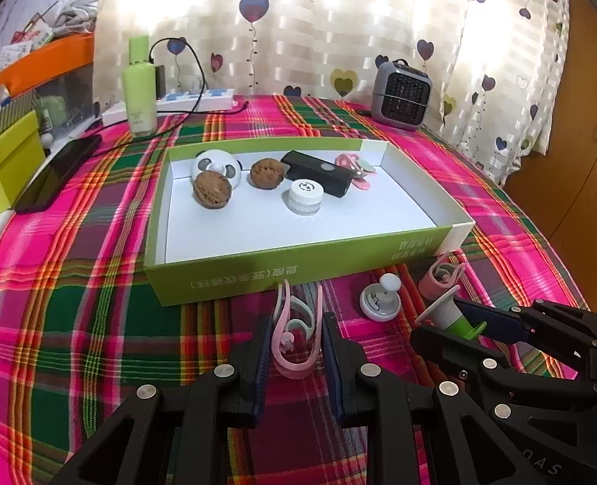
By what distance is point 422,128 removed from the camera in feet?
1.69

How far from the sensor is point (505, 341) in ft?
0.35

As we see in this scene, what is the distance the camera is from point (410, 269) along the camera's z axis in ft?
0.60

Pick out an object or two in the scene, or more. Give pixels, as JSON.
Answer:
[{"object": "pink clip", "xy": [296, 339]}]

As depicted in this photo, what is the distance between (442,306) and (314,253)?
0.08 m

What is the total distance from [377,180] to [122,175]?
0.919ft

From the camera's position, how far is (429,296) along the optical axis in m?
0.16

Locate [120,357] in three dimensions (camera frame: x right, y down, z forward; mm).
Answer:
(-99, 63, 108)

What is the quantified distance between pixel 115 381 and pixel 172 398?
72mm

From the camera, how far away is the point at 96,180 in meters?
0.22

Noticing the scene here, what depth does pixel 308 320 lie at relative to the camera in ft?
0.41

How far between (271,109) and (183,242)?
1.134 feet

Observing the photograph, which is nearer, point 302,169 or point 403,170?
point 302,169

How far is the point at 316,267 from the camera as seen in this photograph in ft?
0.49

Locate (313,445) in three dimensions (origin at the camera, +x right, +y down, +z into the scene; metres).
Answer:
(0.008, 0.096, 0.094)

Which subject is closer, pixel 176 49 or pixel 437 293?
pixel 437 293

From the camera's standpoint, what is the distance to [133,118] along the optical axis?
278mm

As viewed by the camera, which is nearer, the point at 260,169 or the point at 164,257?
the point at 164,257
